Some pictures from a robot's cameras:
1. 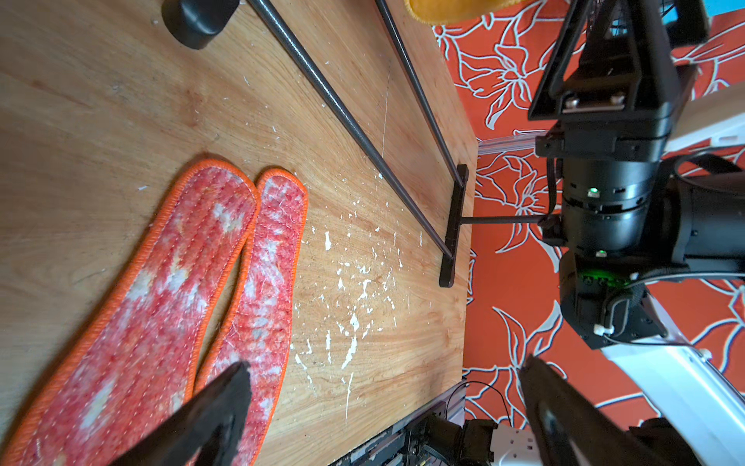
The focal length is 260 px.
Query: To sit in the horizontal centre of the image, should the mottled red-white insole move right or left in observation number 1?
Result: right
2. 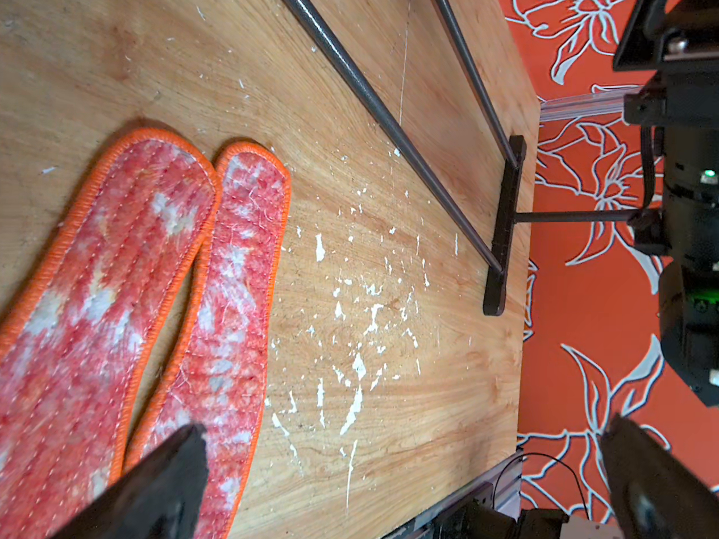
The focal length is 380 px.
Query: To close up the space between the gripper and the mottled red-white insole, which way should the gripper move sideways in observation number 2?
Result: left
